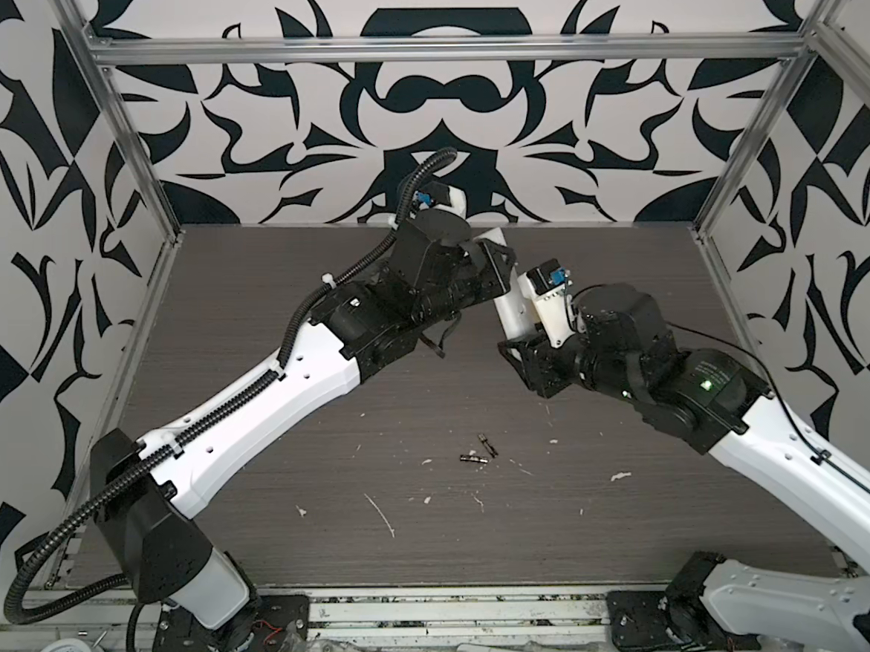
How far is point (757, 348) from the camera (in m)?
1.095
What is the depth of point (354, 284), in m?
0.533
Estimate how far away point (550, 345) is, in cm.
62.2
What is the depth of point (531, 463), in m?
0.900
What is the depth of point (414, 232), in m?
0.508
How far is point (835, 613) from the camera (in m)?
0.496
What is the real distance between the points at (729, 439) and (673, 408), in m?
0.048
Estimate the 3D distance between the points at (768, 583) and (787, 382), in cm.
56.0
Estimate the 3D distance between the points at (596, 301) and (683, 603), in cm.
40.8
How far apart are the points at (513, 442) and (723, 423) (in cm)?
48.9
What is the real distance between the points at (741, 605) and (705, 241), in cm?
85.7
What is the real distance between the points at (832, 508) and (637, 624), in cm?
41.7
